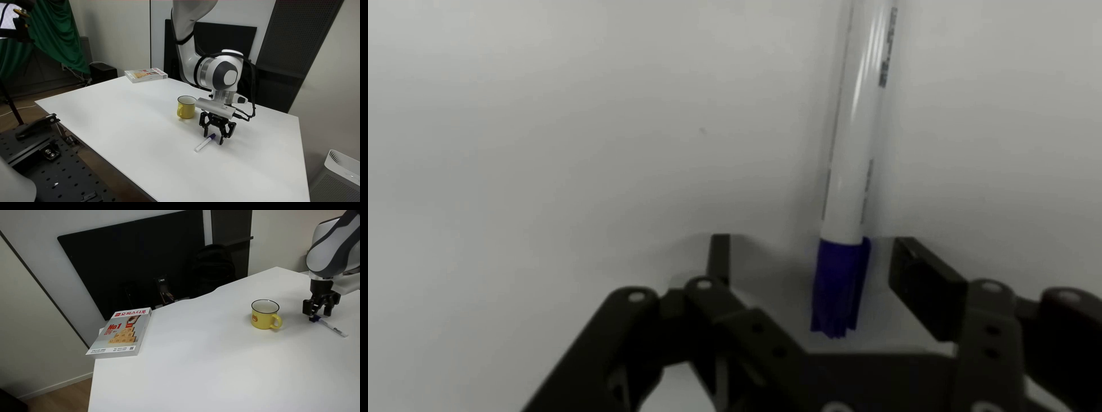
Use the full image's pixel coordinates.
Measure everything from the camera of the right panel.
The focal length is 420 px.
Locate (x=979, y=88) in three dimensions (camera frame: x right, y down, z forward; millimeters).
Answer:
(89, -44, 154)

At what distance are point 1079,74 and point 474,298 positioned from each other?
25.3cm

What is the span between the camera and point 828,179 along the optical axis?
0.16 m

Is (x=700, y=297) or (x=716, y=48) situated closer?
(x=700, y=297)

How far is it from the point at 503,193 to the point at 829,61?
0.459ft

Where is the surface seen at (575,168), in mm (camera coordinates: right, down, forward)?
(-65, -16, 169)

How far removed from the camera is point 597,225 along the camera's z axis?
0.17 m

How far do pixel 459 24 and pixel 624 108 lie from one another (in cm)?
7.0

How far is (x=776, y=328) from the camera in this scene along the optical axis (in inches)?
3.73

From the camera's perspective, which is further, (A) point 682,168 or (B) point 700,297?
(A) point 682,168

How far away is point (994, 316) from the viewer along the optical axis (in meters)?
0.10

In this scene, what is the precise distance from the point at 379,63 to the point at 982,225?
24.4 cm

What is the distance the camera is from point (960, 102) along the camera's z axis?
0.15 metres

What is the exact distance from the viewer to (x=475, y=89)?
0.17m

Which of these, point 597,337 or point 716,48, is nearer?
point 597,337

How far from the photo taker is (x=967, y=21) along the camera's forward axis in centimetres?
15.0

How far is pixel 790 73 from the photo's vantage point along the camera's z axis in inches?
6.19
